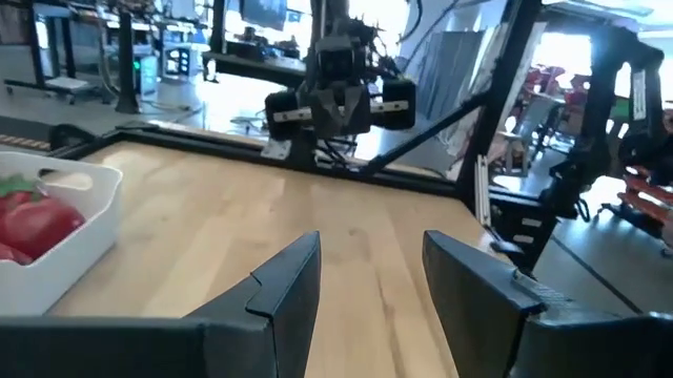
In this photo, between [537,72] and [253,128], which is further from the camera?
[537,72]

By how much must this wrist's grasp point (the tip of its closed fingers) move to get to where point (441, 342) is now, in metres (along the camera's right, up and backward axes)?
(0.094, -0.136, -0.238)

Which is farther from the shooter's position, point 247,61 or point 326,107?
point 247,61

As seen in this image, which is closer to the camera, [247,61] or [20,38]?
[247,61]

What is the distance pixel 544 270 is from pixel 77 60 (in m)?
5.298

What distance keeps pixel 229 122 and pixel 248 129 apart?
298mm

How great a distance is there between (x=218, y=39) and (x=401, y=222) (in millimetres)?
1059

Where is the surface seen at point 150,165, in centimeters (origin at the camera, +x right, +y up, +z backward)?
(-33.8, 4.8, -60.7)

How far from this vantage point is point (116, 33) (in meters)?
3.891

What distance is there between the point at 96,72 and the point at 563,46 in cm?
566.9

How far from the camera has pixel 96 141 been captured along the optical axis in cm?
61.3

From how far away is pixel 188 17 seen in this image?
453.1 centimetres

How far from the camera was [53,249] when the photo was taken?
27.8cm

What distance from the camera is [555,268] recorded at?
2292mm

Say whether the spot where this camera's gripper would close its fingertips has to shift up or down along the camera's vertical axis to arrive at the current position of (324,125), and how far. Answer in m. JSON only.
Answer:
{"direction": "up", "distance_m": 0.100}

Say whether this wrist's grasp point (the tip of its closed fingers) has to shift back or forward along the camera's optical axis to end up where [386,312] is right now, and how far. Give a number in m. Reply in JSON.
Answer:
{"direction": "forward", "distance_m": 0.266}

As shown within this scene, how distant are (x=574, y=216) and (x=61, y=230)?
914 mm

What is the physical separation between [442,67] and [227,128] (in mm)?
2948

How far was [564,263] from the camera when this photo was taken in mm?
2382

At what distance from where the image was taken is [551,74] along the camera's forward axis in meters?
4.023

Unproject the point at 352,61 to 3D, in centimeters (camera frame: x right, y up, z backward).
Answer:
(1.6, 15.9, -41.3)

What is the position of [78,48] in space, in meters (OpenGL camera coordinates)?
(-3.113, 1.714, -4.016)

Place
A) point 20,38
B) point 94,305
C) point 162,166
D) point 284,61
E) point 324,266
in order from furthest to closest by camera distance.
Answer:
point 20,38
point 284,61
point 162,166
point 324,266
point 94,305

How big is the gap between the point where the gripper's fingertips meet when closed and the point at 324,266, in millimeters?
332

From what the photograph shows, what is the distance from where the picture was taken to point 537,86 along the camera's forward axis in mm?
4131

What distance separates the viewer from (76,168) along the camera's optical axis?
37.8 cm

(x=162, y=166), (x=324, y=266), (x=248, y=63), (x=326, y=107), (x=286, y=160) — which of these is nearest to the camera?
(x=326, y=107)
